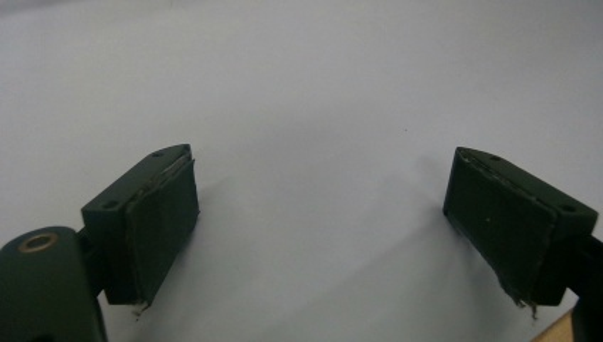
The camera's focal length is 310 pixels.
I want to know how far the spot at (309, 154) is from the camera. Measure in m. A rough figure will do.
0.12 m.
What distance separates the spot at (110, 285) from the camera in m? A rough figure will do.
0.06 m.
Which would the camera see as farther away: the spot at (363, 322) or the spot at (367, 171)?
The spot at (367, 171).
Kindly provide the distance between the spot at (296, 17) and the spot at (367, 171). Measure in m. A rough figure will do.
0.10 m.
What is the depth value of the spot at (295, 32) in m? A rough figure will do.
0.16 m.
